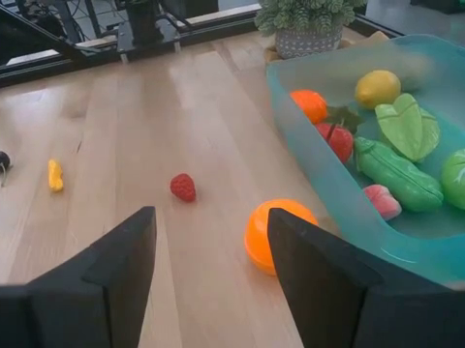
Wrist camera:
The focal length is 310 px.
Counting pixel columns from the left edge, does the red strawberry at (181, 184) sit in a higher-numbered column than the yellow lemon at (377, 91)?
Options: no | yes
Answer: no
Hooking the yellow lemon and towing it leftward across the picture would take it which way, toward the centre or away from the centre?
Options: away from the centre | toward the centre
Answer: toward the centre
